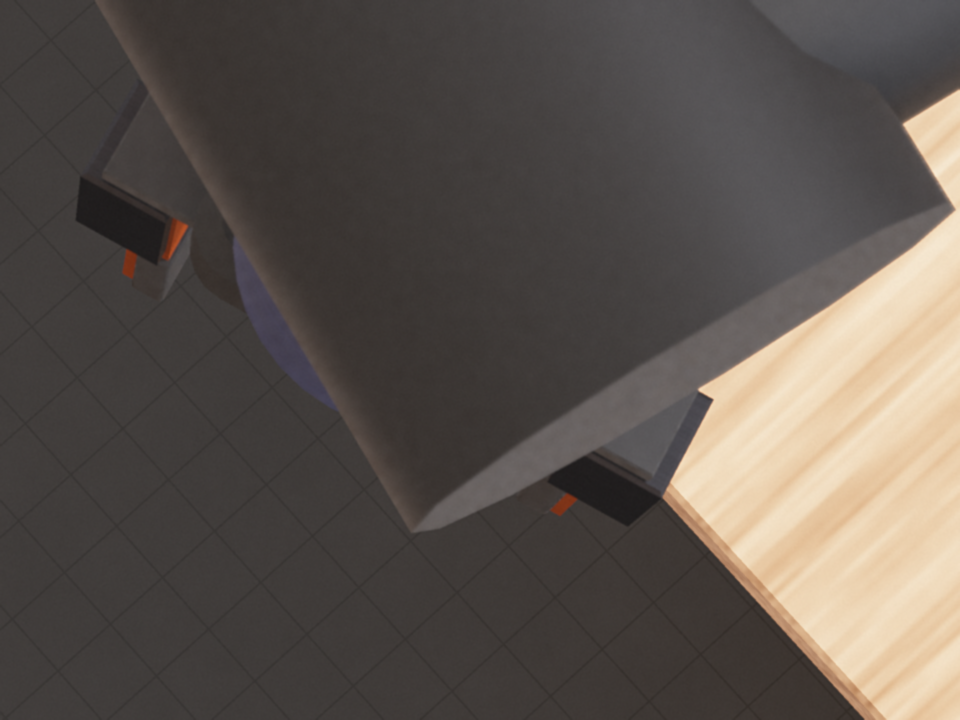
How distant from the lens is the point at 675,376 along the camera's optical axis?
1.946ft

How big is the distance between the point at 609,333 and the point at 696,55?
44mm

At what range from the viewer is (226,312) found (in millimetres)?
1895

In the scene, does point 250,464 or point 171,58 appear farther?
point 250,464

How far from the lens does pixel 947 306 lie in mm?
1075

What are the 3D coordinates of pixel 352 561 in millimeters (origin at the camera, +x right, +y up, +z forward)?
(-64, -101, 1879)

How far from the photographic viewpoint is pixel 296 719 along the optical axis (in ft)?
6.132

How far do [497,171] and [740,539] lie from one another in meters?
0.530

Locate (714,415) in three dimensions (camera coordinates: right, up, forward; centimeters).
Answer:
(6.7, -1.6, 107.2)

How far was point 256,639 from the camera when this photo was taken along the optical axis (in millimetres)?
1874

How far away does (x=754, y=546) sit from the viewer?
1067 mm

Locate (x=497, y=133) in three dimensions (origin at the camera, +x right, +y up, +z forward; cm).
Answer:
(0.3, 3.3, 54.8)

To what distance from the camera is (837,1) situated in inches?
22.24

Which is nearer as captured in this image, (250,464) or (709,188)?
(709,188)

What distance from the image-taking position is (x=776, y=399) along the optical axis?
1.072m

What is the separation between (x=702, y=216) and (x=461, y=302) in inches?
1.49

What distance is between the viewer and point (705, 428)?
42.17 inches

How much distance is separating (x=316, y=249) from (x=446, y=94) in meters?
0.035

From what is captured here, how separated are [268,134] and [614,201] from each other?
5.7 cm

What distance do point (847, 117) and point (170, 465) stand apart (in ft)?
4.394
